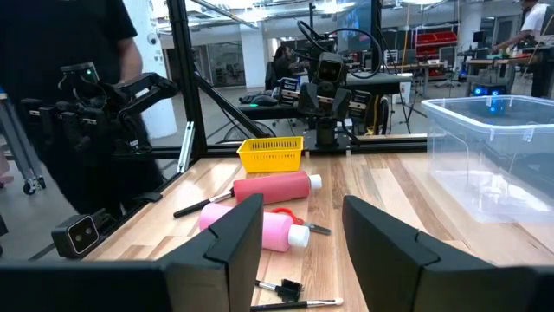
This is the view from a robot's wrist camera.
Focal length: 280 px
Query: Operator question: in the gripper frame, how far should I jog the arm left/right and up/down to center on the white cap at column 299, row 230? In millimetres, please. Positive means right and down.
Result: (17, 168)
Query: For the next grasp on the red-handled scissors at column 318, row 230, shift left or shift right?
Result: right
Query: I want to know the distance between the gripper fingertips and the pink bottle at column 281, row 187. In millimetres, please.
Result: 398
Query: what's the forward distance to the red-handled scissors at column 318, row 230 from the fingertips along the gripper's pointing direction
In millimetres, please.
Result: 265
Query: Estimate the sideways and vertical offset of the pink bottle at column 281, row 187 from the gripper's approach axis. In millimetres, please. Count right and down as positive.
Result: (-5, 172)
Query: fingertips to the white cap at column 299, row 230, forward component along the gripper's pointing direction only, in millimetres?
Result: 223
